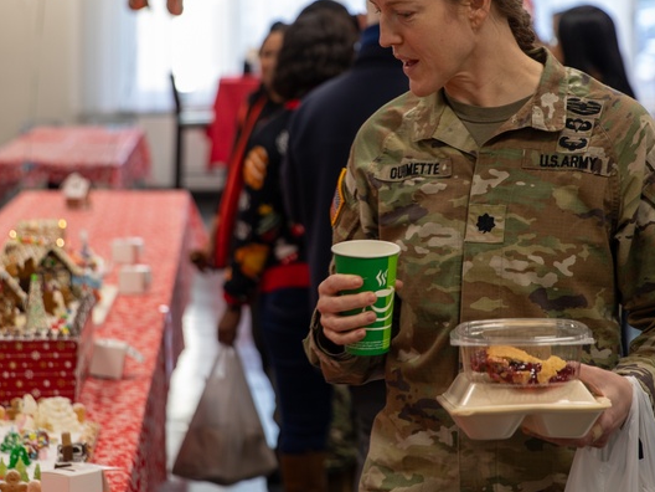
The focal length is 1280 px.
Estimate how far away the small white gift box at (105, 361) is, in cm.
271.7
